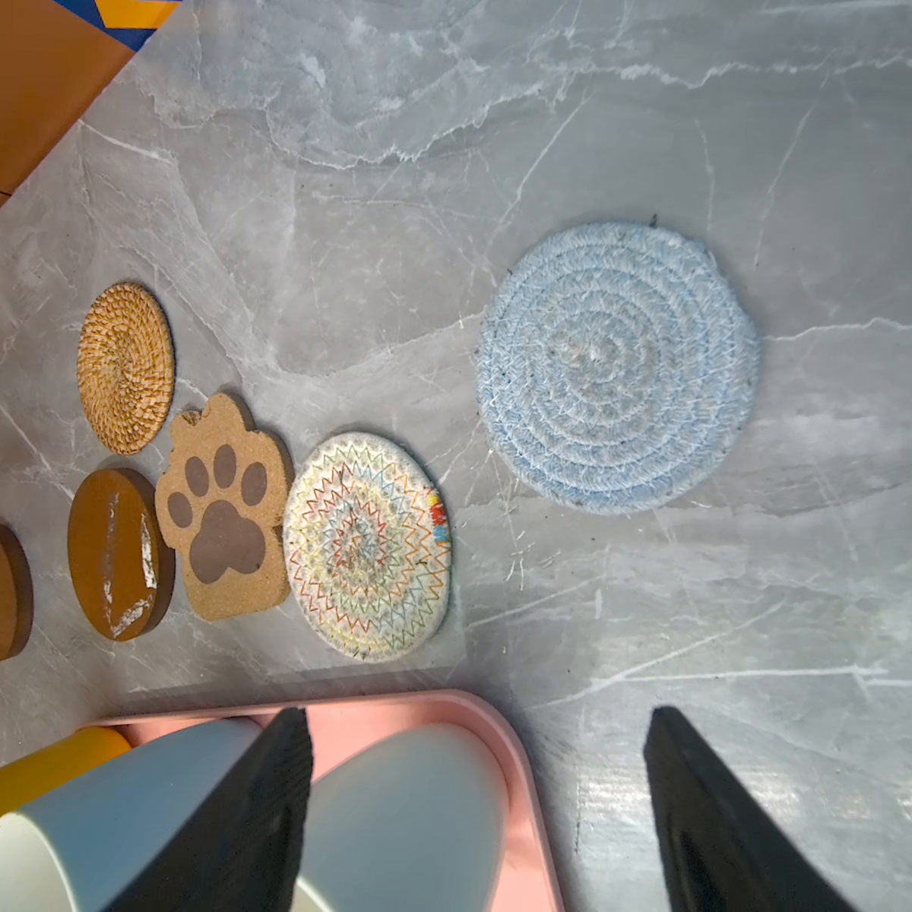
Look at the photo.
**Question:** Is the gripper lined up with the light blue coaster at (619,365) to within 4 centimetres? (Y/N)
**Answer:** N

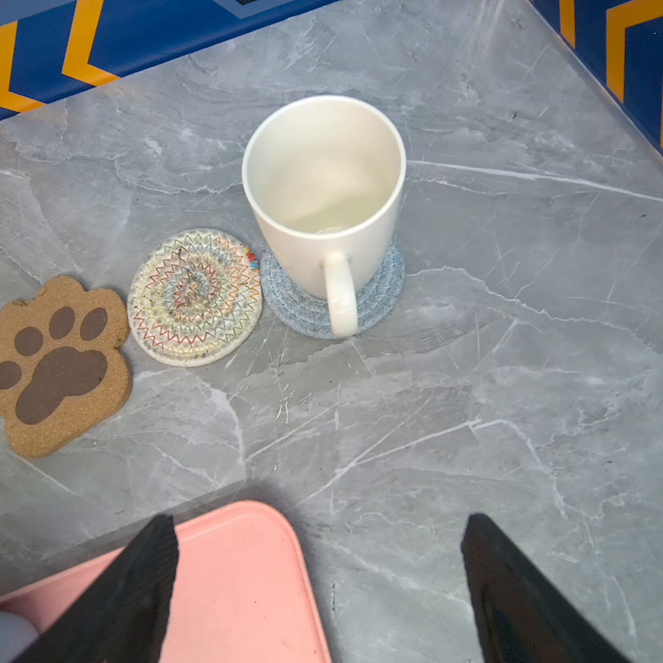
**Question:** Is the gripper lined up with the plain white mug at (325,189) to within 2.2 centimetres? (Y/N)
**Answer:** N

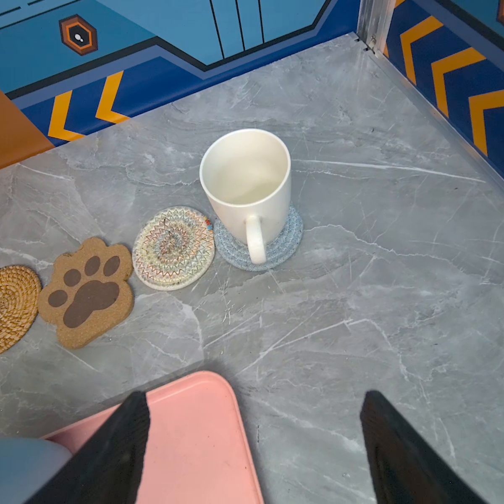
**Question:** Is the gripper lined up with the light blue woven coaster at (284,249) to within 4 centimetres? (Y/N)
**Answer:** N

